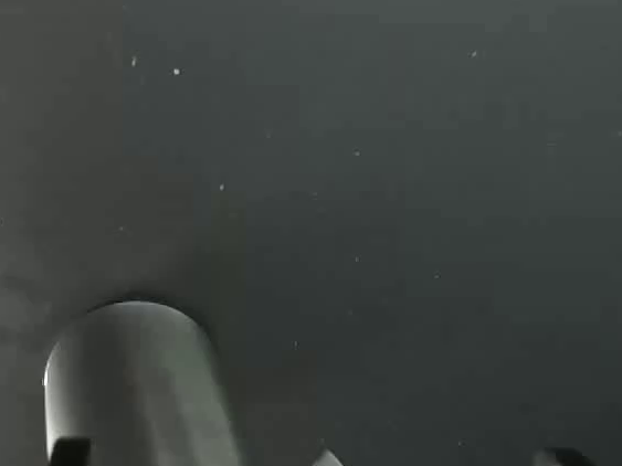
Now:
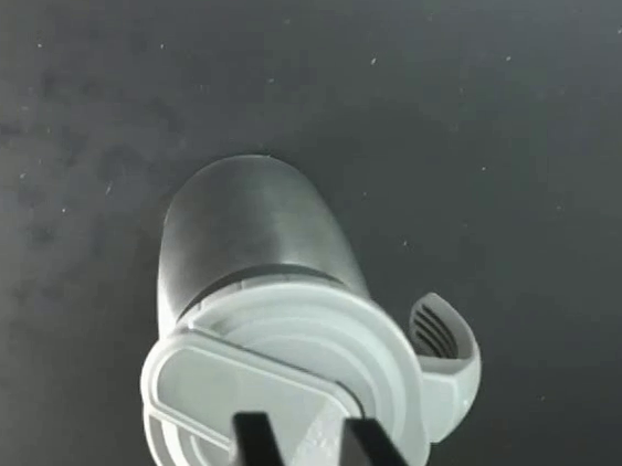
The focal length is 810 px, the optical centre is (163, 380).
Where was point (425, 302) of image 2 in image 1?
[322, 465]
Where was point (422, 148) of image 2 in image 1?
[289, 252]
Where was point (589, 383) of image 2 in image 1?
[499, 415]
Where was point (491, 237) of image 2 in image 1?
[376, 315]
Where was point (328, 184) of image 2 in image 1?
[204, 307]
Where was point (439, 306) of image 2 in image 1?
out of view
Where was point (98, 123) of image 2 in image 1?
out of view
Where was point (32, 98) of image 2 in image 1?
out of view
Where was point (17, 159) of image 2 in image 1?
out of view
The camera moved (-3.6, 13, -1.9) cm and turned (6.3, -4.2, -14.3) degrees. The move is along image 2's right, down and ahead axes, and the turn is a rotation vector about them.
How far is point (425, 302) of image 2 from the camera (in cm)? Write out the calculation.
Same point in image 1: (322, 465)
Lens distortion: small
Without the rotation = (322, 465) rotated by (-6.3, 4.2, 14.3) degrees = (350, 604)
Shift in y = 604 - 302 = 302 px
Pixels from centre = 604 - 380 = 224 px
Depth = (focal length * move down - pixels from centre * move ahead) / shift = (810 * 13 - 224 * (-1.9)) / 302 = (10530 - (-425.6)) / 302 = 10955.6 / 302 = 36.3 cm
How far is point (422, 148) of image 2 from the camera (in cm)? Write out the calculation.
Same point in image 1: (289, 252)
Lens distortion: small
Without the rotation = (289, 252) rotated by (-6.3, 4.2, 14.3) degrees = (366, 383)
Shift in y = 383 - 148 = 235 px
Pixels from centre = 383 - 380 = 3 px
Depth = (focal length * move down - pixels from centre * move ahead) / shift = (810 * 13 - 3 * (-1.9)) / 235 = (10530 - (-5.7)) / 235 = 10535.7 / 235 = 44.8 cm
